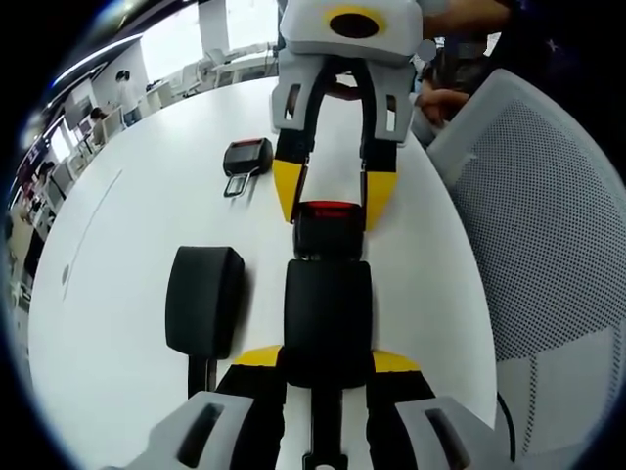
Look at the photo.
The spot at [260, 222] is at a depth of 7 in.
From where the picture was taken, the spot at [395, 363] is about 3 in away.
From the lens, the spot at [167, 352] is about 5 in away.
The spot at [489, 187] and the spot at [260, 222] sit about 10 in from each other.
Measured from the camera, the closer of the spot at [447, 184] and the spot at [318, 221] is the spot at [318, 221].
